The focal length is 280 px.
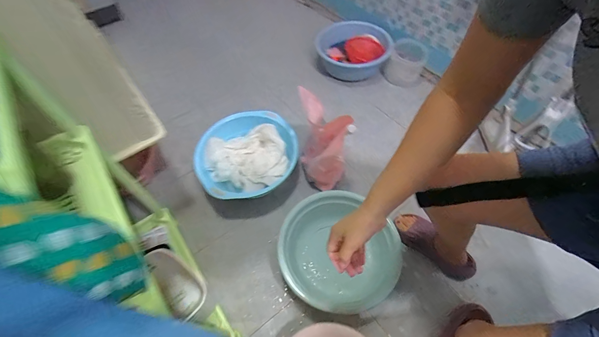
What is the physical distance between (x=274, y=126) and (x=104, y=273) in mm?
901

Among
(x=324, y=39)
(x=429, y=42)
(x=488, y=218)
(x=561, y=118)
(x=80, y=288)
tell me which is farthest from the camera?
(x=324, y=39)

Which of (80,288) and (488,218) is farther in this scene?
(488,218)

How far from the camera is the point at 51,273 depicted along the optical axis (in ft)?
0.535

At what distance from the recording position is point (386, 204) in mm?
428

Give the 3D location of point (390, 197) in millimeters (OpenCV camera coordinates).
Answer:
(139, 44, 426)

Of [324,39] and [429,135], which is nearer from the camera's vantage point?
[429,135]

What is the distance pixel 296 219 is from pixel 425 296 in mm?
438

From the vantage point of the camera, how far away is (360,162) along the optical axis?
1135mm

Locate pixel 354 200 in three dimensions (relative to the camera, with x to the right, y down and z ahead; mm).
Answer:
(176, 101, 890)

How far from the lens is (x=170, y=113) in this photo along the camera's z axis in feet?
4.111

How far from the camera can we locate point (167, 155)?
1.075 m

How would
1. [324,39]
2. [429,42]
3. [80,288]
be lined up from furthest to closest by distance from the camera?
[324,39] → [429,42] → [80,288]

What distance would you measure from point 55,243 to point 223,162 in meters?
0.850

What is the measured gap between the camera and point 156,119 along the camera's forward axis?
72.7 centimetres

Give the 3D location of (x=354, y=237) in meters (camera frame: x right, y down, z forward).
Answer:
(0.084, 0.106, 0.430)

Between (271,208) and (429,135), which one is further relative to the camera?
(271,208)

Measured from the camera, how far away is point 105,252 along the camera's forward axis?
192 mm

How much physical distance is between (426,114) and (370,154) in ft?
2.480

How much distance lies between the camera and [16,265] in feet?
0.487

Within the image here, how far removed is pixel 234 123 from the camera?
1.046 meters

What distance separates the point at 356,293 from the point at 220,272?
1.380 feet

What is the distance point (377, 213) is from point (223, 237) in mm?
644
